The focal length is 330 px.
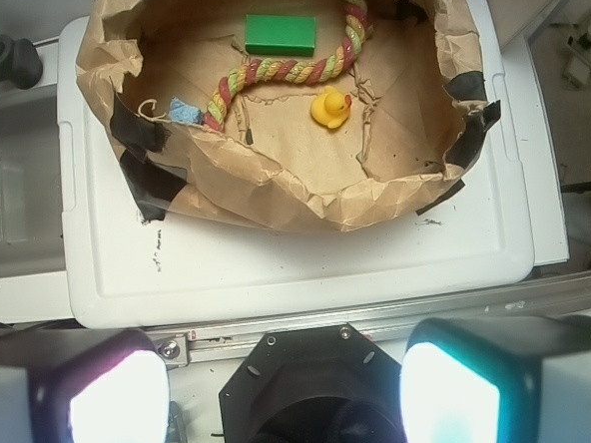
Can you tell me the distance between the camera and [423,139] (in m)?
0.30

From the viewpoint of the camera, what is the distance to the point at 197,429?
0.27 metres

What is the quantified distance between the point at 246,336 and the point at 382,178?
0.600 ft

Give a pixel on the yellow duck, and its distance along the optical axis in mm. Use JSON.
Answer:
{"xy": [329, 108], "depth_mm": 282}

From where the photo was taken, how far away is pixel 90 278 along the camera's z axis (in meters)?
0.28

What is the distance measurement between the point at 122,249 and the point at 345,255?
0.20 metres

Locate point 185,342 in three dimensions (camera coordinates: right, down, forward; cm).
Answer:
(-9.4, 10.4, 27.3)

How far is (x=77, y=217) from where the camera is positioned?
0.28m

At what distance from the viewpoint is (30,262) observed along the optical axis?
0.29 meters

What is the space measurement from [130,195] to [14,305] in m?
0.17

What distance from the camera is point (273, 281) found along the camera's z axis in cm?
28.4

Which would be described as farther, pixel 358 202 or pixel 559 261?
pixel 559 261

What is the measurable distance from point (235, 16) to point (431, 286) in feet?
0.99

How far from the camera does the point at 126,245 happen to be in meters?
0.28

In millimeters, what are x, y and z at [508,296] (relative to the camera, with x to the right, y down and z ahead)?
(193, 68, 296)

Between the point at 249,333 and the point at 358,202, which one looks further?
the point at 249,333

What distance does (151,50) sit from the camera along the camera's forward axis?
0.30m

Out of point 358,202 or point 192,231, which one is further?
point 192,231
